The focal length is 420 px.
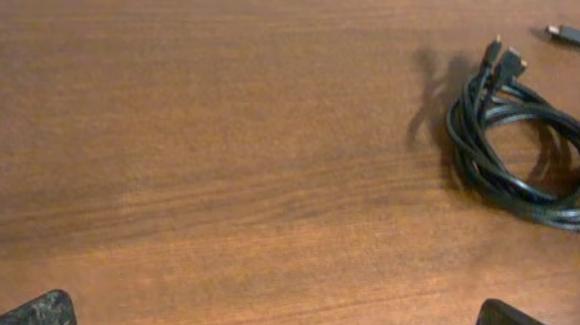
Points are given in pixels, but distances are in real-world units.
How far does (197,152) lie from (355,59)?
160 mm

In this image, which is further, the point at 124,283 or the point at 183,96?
the point at 183,96

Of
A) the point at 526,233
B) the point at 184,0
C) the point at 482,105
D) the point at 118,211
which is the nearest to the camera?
the point at 118,211

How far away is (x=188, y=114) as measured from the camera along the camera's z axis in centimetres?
31.5

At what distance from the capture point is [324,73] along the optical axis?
350 millimetres

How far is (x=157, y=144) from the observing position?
11.80 inches

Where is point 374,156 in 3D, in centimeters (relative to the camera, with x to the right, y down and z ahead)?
(6.4, -0.5, 31.9)

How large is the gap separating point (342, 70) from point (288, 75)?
0.154 ft

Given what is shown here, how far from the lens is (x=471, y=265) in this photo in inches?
11.33

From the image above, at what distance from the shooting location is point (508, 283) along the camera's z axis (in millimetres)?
285

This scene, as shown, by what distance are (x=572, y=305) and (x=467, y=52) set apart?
22.5cm

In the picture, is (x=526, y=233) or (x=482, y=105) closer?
(x=526, y=233)

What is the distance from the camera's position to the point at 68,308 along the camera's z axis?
91 millimetres

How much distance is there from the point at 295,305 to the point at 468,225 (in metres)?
0.140

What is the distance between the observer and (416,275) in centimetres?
27.9

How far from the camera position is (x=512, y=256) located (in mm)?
295

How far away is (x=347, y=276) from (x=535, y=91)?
9.75 inches

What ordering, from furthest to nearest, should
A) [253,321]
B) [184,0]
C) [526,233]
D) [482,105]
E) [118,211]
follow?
[184,0] → [482,105] → [526,233] → [118,211] → [253,321]

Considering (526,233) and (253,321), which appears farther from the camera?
(526,233)

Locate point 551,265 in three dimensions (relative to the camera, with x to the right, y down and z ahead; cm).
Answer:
(18.5, 7.3, 29.5)

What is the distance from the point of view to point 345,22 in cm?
38.2

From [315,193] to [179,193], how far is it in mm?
95

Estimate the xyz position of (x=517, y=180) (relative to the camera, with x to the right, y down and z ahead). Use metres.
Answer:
(0.154, 0.012, 0.284)
